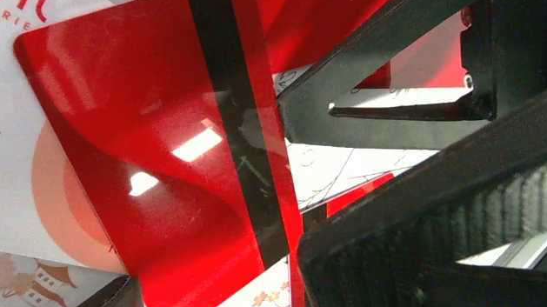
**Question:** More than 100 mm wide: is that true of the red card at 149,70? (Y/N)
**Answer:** N.

